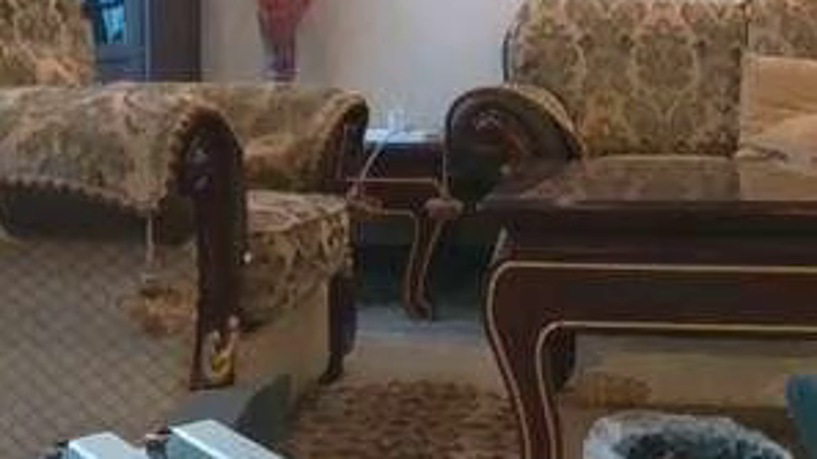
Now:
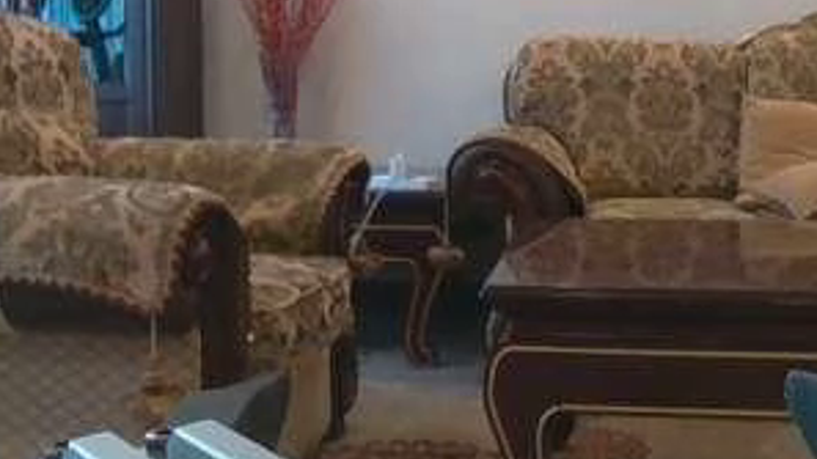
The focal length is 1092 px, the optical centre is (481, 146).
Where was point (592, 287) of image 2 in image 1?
[592, 200]
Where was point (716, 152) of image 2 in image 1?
[716, 109]
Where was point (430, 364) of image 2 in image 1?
[429, 318]
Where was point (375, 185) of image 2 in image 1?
[373, 137]
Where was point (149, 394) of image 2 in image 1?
[147, 296]
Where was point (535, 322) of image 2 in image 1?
[534, 237]
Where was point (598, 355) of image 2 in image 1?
[597, 270]
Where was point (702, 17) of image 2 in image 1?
out of view
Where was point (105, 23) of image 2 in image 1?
out of view
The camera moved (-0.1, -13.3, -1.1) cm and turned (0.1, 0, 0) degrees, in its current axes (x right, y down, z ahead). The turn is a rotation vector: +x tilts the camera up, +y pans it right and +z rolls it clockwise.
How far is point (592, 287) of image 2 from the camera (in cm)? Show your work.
Match in image 1: (592, 200)
Lens distortion: small
Corrected for the turn = (592, 200) rotated by (-0.1, 0, 0) degrees = (592, 202)
Disparity in y = 202 − 287 = -85 px
Pixels from centre = 202 − 146 = 56 px
Depth = (focal length × move down − pixels from centre × move ahead) / disparity = (1092 × (-13.3) − 56 × (-1.1)) / (-85) = (-14523.6 − (-61.6)) / (-85) = -14462 / (-85) = 170.1 cm
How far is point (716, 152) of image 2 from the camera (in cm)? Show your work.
Match in image 1: (716, 109)
Lens distortion: small
Corrected for the turn = (716, 109) rotated by (-0.1, 0, 0) degrees = (716, 111)
Disparity in y = 111 − 152 = -41 px
Pixels from centre = 111 − 146 = -35 px
Depth = (focal length × move down − pixels from centre × move ahead) / disparity = (1092 × (-13.3) − (-35) × (-1.1)) / (-41) = (-14523.6 − 38.5) / (-41) = -14562.1 / (-41) = 355.2 cm
